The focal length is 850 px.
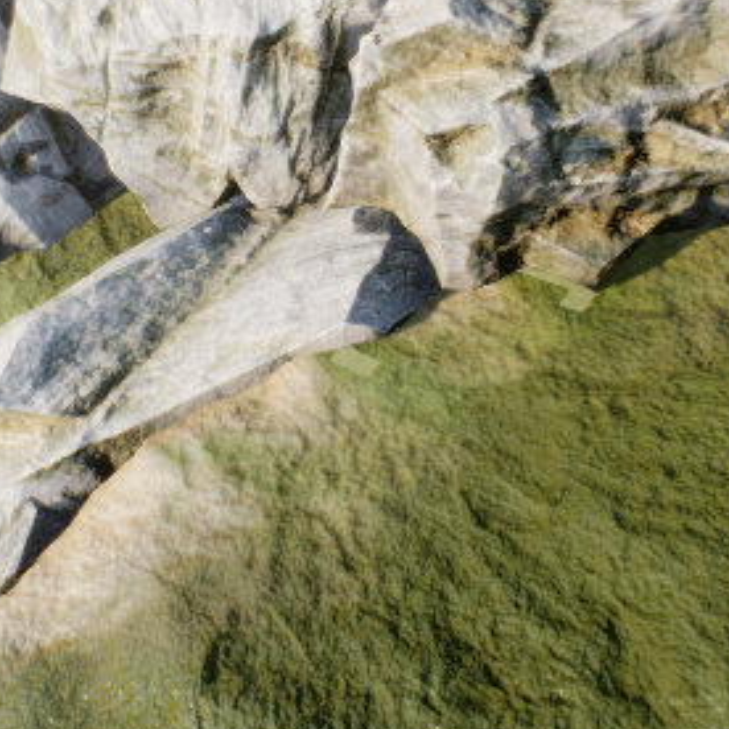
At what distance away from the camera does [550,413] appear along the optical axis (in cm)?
668

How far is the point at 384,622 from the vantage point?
19.0 feet

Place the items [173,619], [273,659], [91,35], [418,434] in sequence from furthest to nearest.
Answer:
[91,35]
[418,434]
[173,619]
[273,659]

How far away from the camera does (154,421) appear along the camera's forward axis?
7.55 meters

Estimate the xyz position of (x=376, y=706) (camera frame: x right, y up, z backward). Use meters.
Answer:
(0.02, -1.93, -5.42)

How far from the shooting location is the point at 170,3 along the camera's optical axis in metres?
7.73

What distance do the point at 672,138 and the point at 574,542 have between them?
10.6 ft

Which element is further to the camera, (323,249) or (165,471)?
(323,249)

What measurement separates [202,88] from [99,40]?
116cm

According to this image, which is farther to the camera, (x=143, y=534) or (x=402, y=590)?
(x=143, y=534)

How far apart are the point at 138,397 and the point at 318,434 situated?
179 centimetres

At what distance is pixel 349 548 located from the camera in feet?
20.7

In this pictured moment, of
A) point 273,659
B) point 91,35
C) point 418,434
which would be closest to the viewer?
point 273,659

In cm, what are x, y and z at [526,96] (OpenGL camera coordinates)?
(123, 209, -647)

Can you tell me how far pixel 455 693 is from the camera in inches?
209

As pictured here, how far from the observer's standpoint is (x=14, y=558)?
23.9 feet

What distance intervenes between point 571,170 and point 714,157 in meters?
1.09

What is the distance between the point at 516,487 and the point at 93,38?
5.76m

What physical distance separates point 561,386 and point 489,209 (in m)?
1.47

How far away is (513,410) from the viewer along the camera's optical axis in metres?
6.77

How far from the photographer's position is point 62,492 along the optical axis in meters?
7.53

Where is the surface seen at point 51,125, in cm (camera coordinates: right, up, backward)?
(-376, 286, -942)

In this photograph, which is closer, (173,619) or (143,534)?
(173,619)
